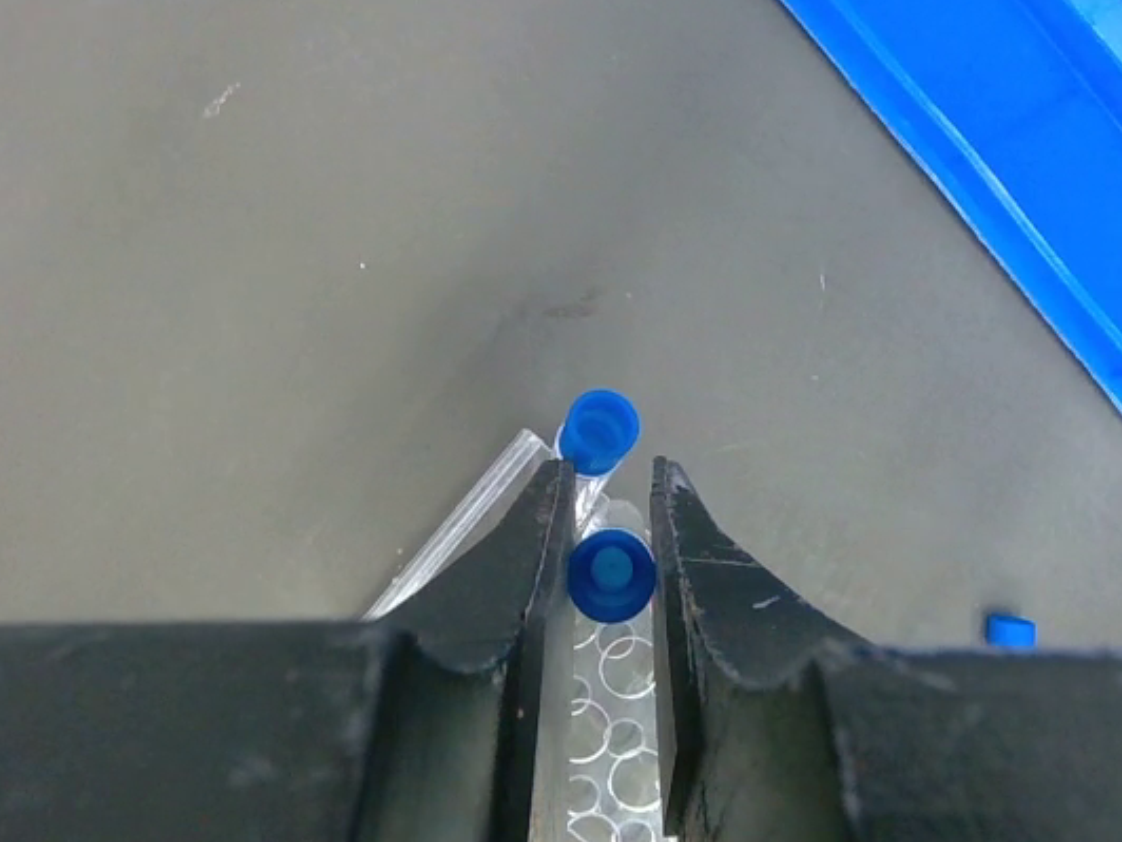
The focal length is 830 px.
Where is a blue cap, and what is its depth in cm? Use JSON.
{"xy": [610, 575], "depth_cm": 11.8}
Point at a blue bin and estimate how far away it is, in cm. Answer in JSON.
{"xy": [1023, 17], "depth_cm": 18.2}
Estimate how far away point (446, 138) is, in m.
0.23
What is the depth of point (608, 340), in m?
0.23
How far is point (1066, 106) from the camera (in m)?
0.19
